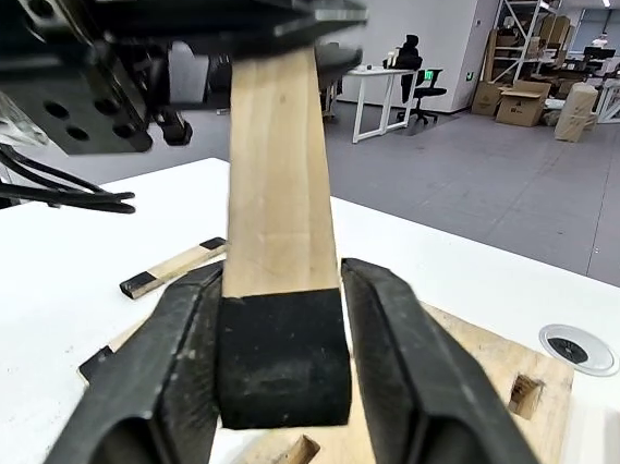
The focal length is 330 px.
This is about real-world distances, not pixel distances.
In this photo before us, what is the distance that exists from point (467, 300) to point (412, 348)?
1.080ft

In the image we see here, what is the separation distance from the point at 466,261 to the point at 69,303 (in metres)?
0.446

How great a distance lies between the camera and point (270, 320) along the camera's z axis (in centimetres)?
8.3

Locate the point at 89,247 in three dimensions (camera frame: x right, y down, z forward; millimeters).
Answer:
(-284, 20, 414)

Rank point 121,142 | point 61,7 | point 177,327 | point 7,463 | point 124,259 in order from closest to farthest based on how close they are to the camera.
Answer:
point 177,327, point 61,7, point 121,142, point 7,463, point 124,259

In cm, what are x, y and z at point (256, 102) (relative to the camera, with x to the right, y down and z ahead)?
(-1.8, -4.4, 11.5)

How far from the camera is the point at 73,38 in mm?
91

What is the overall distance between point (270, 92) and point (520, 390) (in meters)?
0.263

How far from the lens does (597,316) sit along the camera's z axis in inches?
13.27

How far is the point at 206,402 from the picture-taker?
0.068 m

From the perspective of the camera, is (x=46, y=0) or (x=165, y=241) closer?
(x=46, y=0)

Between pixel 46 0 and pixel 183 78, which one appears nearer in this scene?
pixel 46 0

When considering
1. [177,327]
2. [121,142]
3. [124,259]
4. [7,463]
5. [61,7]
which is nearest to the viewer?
[177,327]

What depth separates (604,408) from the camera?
0.246 meters

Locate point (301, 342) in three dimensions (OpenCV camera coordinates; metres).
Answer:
(-0.002, 0.027, 0.081)

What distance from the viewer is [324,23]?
11.1 cm

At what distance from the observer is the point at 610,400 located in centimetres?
25.3

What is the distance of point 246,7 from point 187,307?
3.57 inches

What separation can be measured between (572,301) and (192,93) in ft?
1.344

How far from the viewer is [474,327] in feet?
0.920

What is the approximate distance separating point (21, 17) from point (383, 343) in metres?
0.128

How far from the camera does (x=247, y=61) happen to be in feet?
0.390

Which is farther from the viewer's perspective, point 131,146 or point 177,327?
point 131,146
